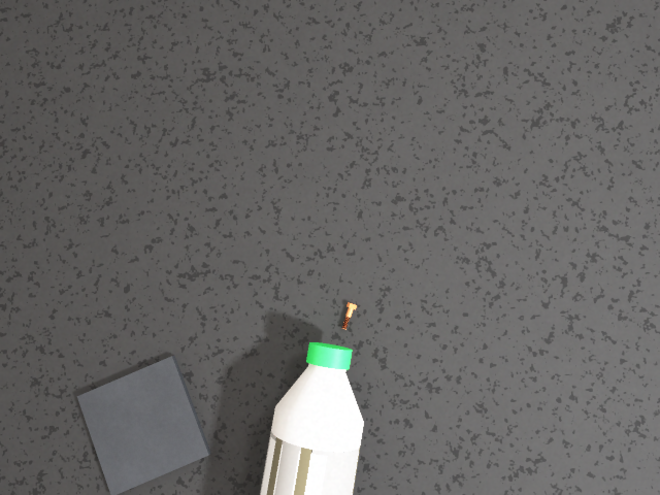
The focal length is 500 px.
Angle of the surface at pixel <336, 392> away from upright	49 degrees
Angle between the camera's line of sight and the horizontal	83 degrees
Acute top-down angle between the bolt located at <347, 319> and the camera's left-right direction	71 degrees
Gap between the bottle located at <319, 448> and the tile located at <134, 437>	4.9 cm
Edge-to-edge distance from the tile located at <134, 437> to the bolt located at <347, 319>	12.5 cm
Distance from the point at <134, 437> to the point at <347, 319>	17.9 cm
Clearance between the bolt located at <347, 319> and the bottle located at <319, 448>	1.7 cm
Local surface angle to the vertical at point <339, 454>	55 degrees
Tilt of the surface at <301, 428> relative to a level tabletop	17 degrees
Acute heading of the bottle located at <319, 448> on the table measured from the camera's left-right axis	80 degrees
